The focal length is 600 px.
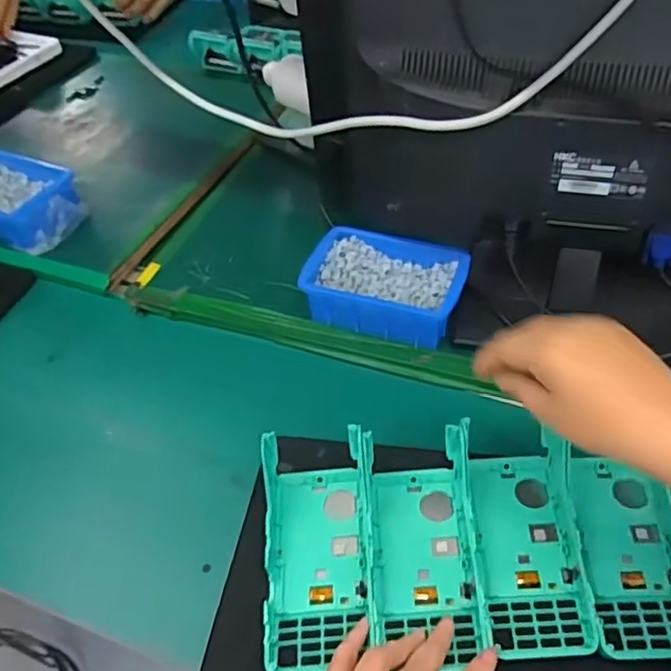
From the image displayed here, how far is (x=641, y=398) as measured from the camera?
30.7 centimetres

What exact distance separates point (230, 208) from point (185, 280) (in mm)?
131

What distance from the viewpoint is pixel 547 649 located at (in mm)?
378

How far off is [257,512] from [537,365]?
0.813 feet

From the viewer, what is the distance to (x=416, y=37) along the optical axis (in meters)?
0.492

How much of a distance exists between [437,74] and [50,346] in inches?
18.27

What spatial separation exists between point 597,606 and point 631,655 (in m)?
0.036

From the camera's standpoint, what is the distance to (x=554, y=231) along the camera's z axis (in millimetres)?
519

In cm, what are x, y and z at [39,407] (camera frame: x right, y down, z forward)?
(-30.5, 7.7, 65.0)

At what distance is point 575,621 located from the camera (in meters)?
0.389

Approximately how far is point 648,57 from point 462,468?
33.4 centimetres

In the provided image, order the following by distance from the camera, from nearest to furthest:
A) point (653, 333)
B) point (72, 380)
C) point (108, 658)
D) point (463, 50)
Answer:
point (463, 50)
point (653, 333)
point (72, 380)
point (108, 658)

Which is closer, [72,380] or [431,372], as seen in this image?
[431,372]

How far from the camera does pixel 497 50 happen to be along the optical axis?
0.475 meters

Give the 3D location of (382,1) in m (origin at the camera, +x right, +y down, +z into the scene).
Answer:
(0.039, -0.257, 0.486)

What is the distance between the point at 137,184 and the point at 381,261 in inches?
15.08

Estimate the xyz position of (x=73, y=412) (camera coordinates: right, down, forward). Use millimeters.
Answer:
(-280, 85, 672)

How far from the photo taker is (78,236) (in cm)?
73.8

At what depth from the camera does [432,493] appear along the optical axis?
1.532 feet

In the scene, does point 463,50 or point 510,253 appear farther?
point 510,253

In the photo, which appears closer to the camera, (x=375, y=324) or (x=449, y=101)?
(x=449, y=101)

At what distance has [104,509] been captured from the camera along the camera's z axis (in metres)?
0.716

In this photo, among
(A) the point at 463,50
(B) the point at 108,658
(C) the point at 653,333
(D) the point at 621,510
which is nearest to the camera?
(D) the point at 621,510
